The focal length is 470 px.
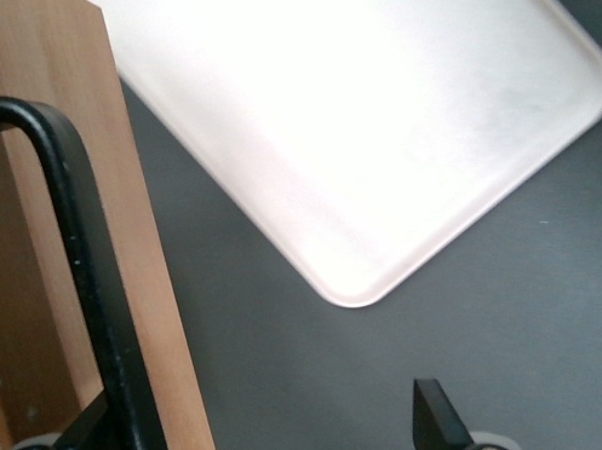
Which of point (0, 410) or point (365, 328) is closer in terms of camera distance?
point (0, 410)

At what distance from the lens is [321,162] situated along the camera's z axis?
0.379 m

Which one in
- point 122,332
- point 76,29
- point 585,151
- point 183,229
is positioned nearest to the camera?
point 122,332

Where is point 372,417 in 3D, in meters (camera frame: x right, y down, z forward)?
(0.062, 0.169, 0.404)

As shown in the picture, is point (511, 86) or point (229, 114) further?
point (229, 114)

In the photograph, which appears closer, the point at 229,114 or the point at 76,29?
the point at 76,29

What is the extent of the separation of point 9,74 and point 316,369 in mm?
327

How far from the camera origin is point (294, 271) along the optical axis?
0.397m

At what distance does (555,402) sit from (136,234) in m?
0.360

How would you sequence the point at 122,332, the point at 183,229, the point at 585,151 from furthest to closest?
the point at 183,229, the point at 585,151, the point at 122,332

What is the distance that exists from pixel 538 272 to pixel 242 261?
240mm

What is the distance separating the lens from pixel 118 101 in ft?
0.705

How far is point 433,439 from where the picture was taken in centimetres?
11.5

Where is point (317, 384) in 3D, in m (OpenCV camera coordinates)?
(0.015, 0.140, 0.408)

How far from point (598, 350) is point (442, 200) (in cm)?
17.3

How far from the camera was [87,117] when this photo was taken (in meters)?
0.189

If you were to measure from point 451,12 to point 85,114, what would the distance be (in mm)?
281

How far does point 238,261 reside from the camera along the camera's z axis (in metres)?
0.403

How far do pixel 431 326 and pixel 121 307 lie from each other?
1.014ft

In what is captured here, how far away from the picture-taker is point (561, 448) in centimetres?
38.3

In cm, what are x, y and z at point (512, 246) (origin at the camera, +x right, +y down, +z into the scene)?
(16.7, 1.7, 36.7)

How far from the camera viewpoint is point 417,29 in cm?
35.4

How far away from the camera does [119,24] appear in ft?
1.271
